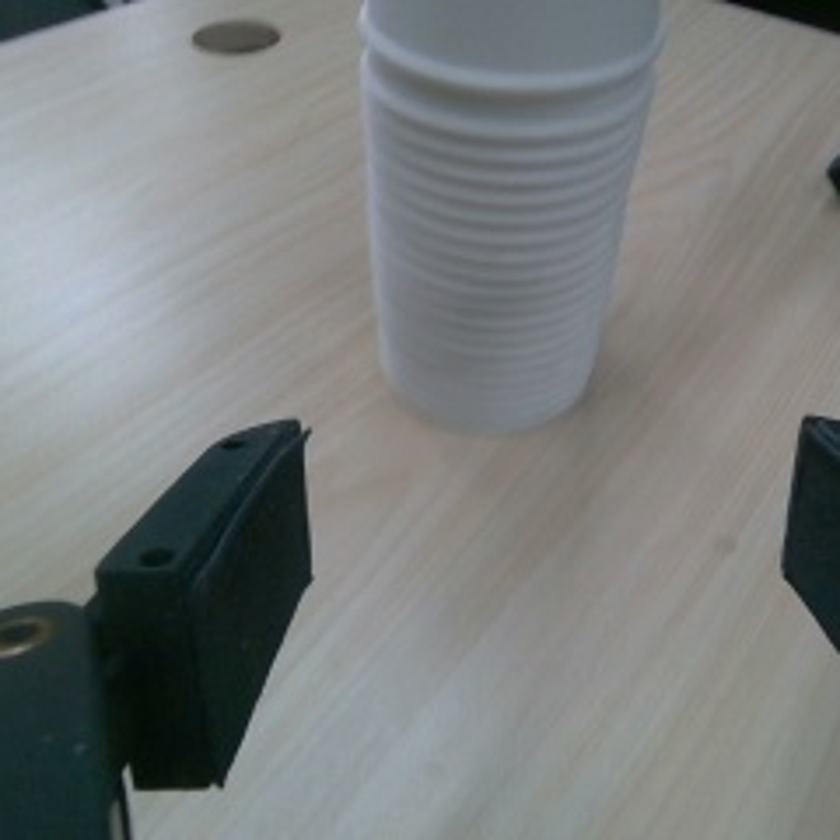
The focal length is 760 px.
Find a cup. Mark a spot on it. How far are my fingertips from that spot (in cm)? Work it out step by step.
Where the fingertips would meet: at (541, 470), depth ≈ 11.4 cm
Cup: at (509, 82), depth ≈ 16.0 cm
Ahead = object depth − fingertip depth = 16.0 − 11.4 = 4.6 cm
Right of the fingertips ≈ -0.3 cm
Down from the fingertips ≈ -7.9 cm
Distance = √(ahead² + right² + down²) = √(4.6² + (-0.3)² + (-7.9)²) = 9.1 cm
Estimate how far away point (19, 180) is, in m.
0.324
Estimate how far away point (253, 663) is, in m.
0.082
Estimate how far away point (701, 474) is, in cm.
23.3
